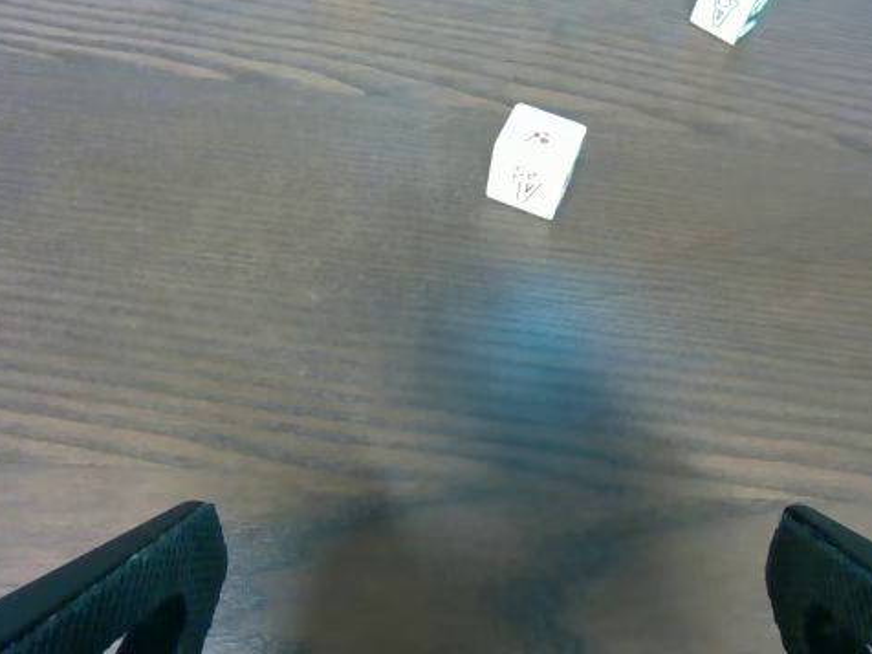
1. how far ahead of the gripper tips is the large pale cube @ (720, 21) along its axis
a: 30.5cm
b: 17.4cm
a
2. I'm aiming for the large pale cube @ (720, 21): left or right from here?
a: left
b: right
b
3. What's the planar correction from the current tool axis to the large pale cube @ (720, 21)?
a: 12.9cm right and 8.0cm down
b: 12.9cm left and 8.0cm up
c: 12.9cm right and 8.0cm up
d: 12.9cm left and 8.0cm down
c
